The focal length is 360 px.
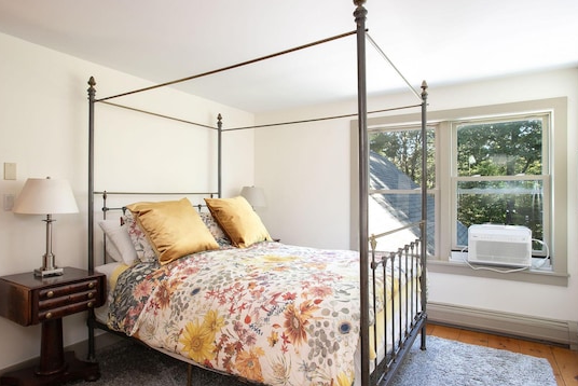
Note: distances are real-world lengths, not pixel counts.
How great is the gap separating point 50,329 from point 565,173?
393 cm

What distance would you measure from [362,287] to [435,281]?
2.24 meters

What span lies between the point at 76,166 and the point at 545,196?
382 centimetres

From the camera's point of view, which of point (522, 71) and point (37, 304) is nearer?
point (37, 304)

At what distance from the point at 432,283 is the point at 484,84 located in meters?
1.87

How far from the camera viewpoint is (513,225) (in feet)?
10.8

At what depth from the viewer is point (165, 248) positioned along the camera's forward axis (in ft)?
7.85

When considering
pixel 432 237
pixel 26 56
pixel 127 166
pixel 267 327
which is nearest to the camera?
pixel 267 327

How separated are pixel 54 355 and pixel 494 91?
3.92m

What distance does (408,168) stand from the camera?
376 cm

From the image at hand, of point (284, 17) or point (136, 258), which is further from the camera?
point (136, 258)

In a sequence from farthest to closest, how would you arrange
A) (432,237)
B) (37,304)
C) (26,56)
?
(432,237) → (26,56) → (37,304)

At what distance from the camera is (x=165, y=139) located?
132 inches

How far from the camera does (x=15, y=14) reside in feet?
6.74

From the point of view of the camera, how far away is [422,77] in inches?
125

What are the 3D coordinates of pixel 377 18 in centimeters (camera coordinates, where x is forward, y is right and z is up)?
(215, 51, 101)

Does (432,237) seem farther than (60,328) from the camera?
Yes

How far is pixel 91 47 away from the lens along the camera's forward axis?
8.23ft

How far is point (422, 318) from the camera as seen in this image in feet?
8.84

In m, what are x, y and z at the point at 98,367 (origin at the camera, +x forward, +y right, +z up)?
(2.35, -1.27, -1.16)

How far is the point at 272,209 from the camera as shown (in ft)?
14.4

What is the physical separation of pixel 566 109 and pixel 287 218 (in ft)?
9.06

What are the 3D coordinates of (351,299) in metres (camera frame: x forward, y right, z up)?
(1.68, 0.29, -0.49)
